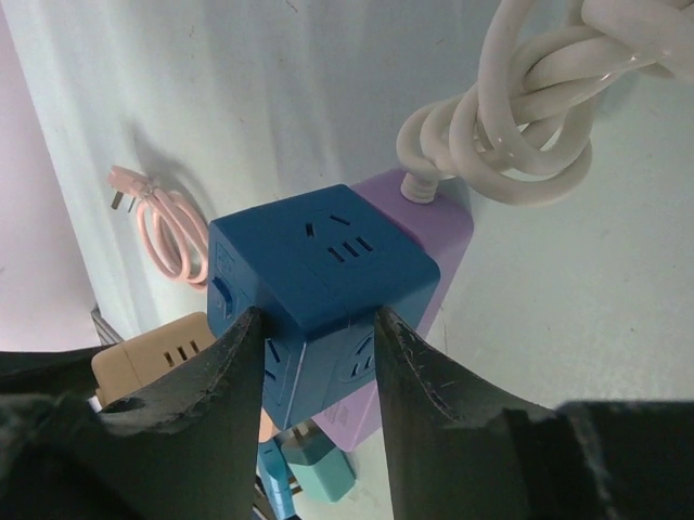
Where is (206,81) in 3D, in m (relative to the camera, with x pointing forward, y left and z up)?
(0.290, 0.089, 0.113)

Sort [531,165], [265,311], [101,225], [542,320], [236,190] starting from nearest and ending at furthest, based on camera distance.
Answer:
1. [531,165]
2. [265,311]
3. [542,320]
4. [236,190]
5. [101,225]

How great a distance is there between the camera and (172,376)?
0.090 m

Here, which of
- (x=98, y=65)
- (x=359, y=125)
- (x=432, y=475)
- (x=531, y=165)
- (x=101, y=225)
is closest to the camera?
(x=432, y=475)

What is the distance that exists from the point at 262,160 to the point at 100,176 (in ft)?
1.093

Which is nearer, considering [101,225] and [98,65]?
[98,65]

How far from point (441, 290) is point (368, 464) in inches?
6.74

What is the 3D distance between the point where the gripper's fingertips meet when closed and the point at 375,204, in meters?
0.048

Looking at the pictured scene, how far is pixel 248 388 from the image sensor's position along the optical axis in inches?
4.24

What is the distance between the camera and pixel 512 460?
0.045m

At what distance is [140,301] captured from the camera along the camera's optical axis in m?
0.576

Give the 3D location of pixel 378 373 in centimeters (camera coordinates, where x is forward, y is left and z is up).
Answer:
(12.9, -0.9, -3.1)

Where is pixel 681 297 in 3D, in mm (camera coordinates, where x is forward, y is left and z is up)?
(146, -102, -11)

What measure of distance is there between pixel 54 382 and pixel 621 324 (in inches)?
9.92

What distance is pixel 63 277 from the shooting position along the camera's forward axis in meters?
0.776

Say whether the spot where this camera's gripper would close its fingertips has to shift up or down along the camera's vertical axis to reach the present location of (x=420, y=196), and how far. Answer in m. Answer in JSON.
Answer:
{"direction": "up", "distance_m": 0.042}

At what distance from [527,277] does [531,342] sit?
0.028 meters

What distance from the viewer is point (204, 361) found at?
98 mm

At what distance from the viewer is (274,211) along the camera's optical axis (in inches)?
6.17

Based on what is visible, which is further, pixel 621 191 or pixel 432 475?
pixel 621 191

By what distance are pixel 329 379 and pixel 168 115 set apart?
0.271m

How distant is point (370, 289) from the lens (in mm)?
144

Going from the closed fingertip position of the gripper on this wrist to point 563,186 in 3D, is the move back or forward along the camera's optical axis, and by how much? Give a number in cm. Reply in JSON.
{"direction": "back", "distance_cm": 2.0}

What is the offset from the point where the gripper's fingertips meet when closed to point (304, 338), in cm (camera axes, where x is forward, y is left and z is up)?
(-1.7, 0.4, -0.4)

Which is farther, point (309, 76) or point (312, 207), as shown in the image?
point (309, 76)

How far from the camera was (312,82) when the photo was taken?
224 mm

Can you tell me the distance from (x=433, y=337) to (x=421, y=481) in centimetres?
15.7
